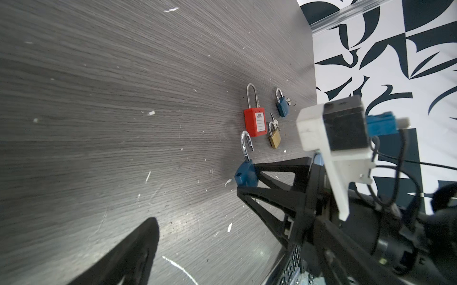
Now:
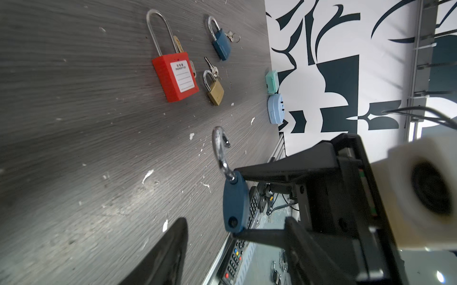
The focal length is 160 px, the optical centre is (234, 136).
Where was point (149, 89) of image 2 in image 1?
[239, 126]
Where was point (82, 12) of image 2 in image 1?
[222, 84]
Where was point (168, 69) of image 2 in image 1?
[253, 116]
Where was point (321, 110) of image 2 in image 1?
[374, 178]
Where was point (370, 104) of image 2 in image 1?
[439, 181]
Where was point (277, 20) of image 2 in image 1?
[326, 93]
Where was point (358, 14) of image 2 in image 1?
[410, 93]
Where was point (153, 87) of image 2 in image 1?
[241, 125]
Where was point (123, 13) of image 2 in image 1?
[236, 84]
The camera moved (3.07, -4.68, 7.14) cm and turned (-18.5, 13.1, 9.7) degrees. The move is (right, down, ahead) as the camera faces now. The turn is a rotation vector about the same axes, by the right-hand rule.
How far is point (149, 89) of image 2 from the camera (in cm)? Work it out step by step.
Same point in image 1: (239, 126)
Lens distortion: small
Without the rotation = (239, 126) rotated by (18.5, -13.1, -9.7) degrees = (194, 73)
Shift in x = 194 - 149 = 45 px
Pixels from centre = 194 - 234 = -40 px
Depth = (focal length · move right - pixels from centre · move ahead) / shift = (160 · 3.07 - (-40) · 7.14) / 45 = (491.2 - (-285.6)) / 45 = 776.8 / 45 = 17.3 cm
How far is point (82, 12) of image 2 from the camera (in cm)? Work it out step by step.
Same point in image 1: (222, 84)
Lens distortion: small, but non-square pixels can throw off triangulation
Depth ≈ 12.3 cm
